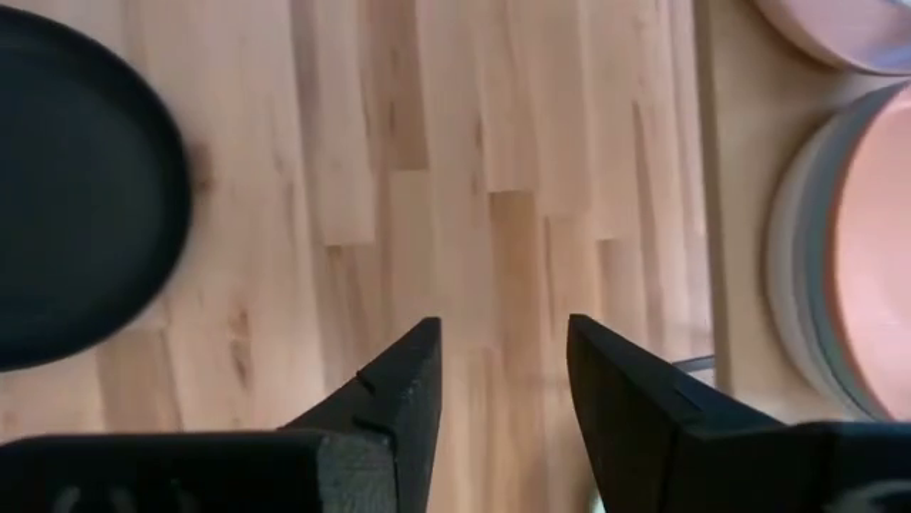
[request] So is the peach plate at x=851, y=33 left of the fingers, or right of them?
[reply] right
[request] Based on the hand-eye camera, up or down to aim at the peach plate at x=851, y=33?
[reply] up
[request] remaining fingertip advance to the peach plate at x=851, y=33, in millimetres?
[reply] 187
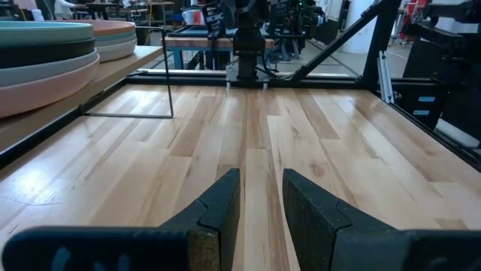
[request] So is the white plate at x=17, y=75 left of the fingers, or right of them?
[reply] left
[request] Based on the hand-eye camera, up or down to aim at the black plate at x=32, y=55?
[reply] up
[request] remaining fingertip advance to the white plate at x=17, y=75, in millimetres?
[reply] 62
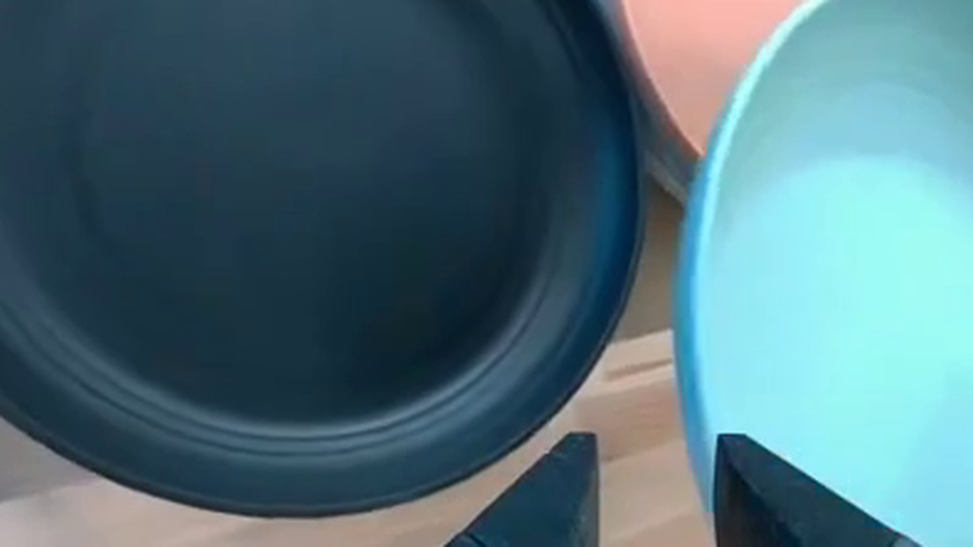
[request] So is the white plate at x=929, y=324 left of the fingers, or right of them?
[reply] right
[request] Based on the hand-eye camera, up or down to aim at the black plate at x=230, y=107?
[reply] up
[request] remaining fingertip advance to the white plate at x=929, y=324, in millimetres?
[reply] 122
